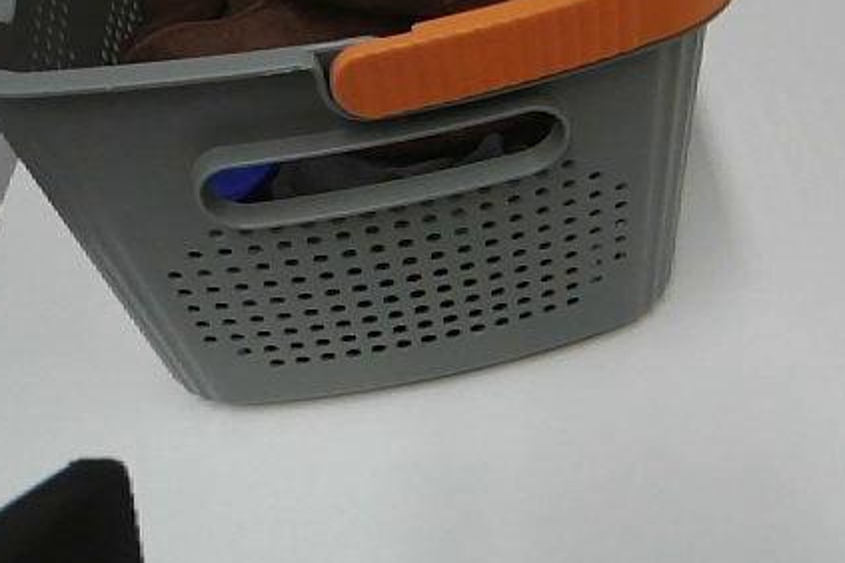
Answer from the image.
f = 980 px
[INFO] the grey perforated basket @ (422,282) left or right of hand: Left.
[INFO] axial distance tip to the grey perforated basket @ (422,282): 0.245 m.
